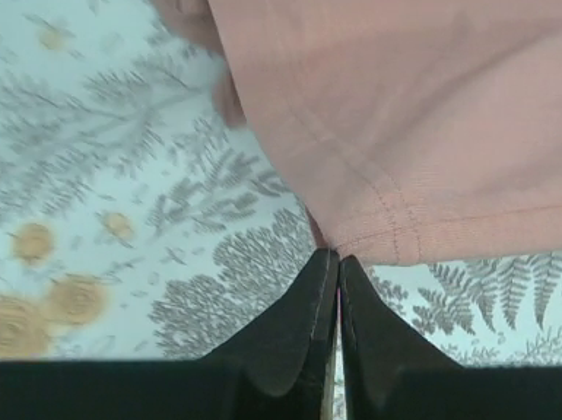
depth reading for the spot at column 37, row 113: 29.9 cm
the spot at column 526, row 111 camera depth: 27.1 cm
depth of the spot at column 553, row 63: 27.4 cm
